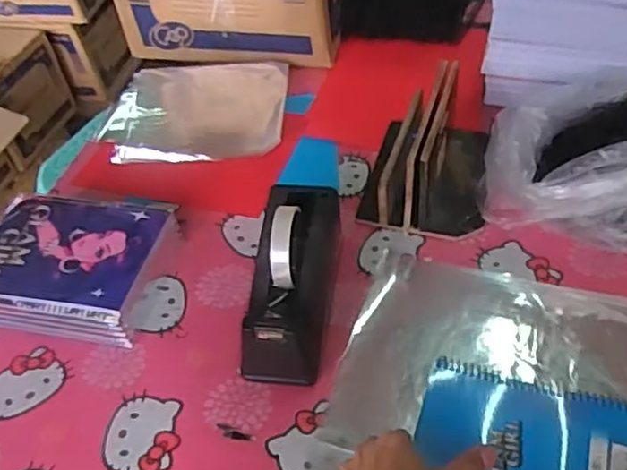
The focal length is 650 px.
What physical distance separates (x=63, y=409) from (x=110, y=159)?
400 millimetres

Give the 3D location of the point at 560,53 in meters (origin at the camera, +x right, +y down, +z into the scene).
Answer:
(0.325, -0.239, 0.844)

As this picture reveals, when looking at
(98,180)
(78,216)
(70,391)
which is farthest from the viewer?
(98,180)

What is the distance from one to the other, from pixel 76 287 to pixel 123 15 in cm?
56.5

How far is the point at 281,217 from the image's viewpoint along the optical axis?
65.9 centimetres

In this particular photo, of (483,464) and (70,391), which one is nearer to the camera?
(483,464)

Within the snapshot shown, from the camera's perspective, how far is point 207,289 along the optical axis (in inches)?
30.37

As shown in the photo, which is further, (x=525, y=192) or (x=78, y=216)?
(x=78, y=216)

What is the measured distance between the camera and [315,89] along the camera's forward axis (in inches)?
39.45

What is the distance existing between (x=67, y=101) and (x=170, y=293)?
1923 mm

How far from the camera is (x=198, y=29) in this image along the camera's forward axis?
1.070 meters

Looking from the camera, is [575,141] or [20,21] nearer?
[575,141]

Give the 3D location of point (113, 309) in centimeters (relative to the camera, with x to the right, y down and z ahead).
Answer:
(-20.8, 7.8, 69.4)

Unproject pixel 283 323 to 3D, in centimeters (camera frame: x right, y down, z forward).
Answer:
(-2.8, 8.5, 62.5)

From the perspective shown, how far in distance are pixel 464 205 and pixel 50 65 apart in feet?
6.475

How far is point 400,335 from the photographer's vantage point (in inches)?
27.18

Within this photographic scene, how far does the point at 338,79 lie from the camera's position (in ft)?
3.399

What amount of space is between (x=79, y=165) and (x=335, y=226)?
1.470 ft

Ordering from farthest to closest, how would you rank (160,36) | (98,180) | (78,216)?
1. (160,36)
2. (98,180)
3. (78,216)

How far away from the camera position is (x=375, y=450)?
52.2 centimetres

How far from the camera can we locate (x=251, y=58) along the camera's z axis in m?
1.100

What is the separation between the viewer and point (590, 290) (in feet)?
2.347

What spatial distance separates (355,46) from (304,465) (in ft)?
2.343
